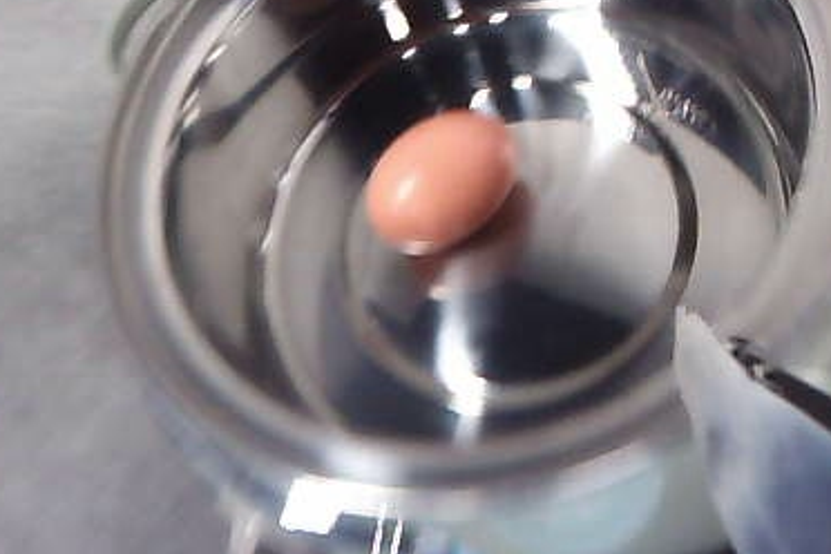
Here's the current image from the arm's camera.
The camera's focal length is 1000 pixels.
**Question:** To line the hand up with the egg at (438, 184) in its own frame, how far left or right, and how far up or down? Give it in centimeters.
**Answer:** 3.3 to the right, 6.0 down

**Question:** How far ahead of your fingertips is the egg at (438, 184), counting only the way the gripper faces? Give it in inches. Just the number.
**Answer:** 7.9

